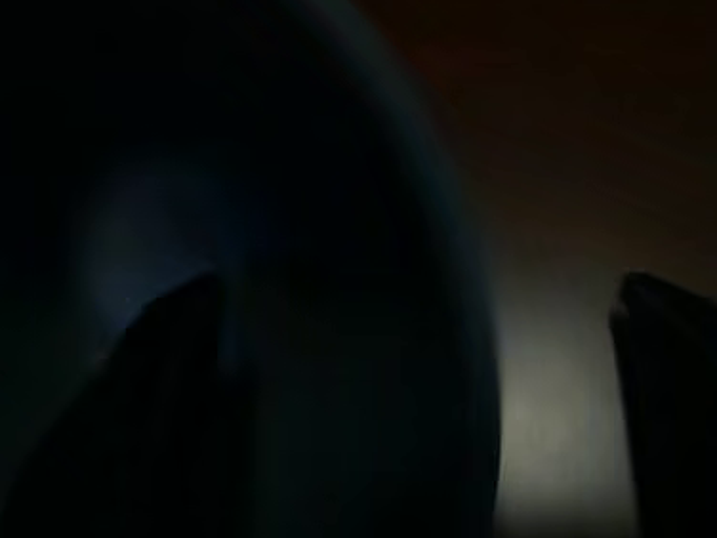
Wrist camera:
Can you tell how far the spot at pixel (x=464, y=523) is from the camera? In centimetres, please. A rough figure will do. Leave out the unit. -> 8
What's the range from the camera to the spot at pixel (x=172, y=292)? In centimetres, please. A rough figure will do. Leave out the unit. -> 10
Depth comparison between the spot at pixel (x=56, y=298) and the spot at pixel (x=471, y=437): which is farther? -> spot at pixel (x=56, y=298)
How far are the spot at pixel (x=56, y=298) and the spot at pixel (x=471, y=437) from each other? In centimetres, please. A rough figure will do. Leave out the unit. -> 8
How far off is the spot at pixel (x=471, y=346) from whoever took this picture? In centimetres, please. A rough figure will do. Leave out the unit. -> 8
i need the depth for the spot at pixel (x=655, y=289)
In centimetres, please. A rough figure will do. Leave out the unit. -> 9
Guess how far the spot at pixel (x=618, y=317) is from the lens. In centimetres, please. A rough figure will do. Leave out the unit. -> 10
